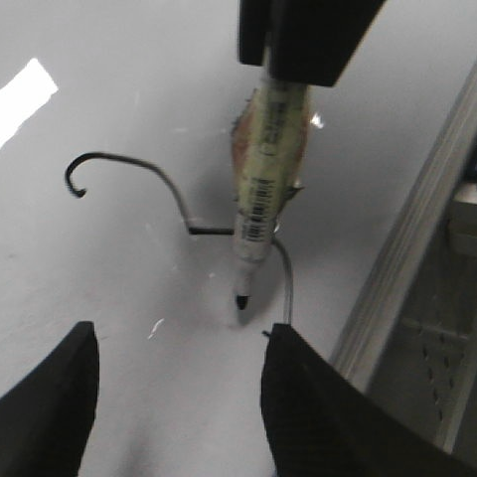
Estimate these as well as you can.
finger-to-rail near (420,228) gap (centimeters): 17.1
